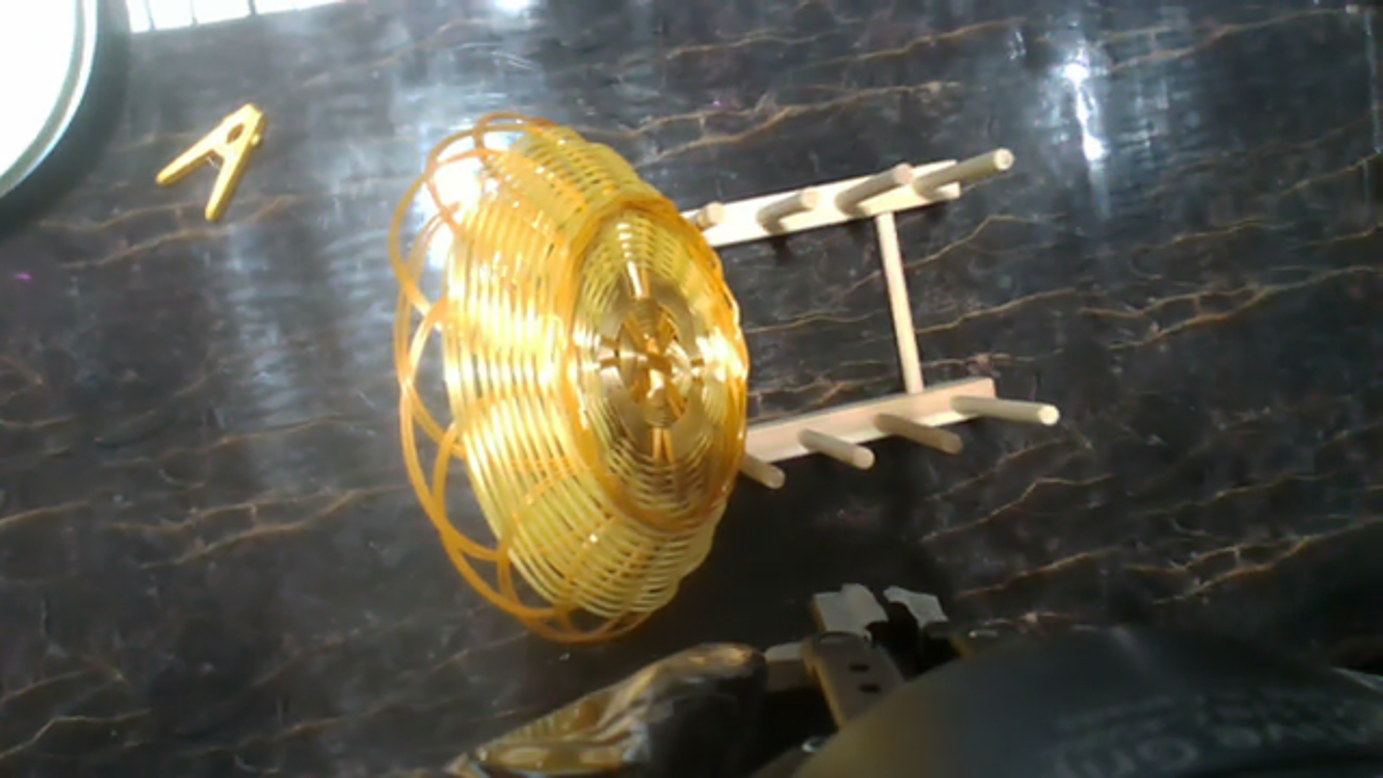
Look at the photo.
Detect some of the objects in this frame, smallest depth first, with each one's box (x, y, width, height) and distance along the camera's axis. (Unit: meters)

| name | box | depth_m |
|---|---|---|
| yellow wicker basket | [391, 115, 357, 527] | 0.339 |
| white round plate | [0, 0, 99, 197] | 0.452 |
| yellow clothespin | [156, 104, 110, 119] | 0.474 |

